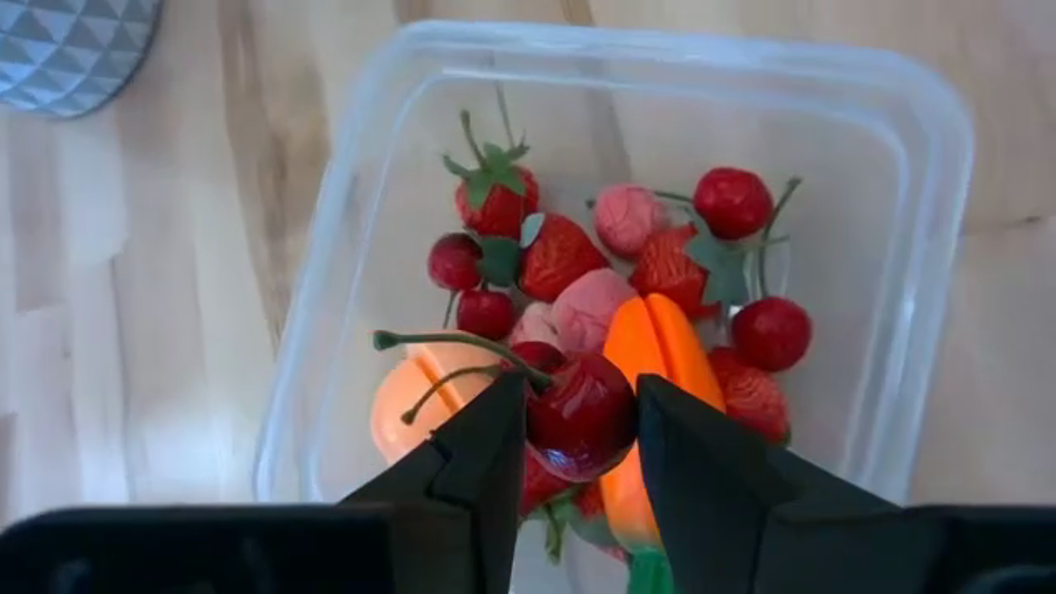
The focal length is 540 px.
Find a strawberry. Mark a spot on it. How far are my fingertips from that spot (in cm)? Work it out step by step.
Where the fingertips would meet: at (582, 396), depth ≈ 11.0 cm
Strawberry: at (563, 256), depth ≈ 17.1 cm
Ahead = object depth - fingertip depth = 17.1 - 11.0 = 6.1 cm
Right of the fingertips ≈ 0.0 cm
Down from the fingertips ≈ -3.4 cm
Distance = sqrt(ahead^2 + right^2 + down^2) = sqrt(6.1^2 + 0.0^2 + (-3.4)^2) = 7.0 cm
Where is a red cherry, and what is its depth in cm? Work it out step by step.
Pixel: (771, 322)
Edges: (731, 334), (810, 334)
Apparent size = 810 - 731 = 79 px
Physical size ≈ 2.4 cm
Distance = focal length * physical size / apparent size = 540 * 2.4 / 79 = 16.4 cm
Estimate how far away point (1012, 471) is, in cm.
16.3
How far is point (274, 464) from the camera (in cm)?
24.9
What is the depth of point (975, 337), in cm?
16.9
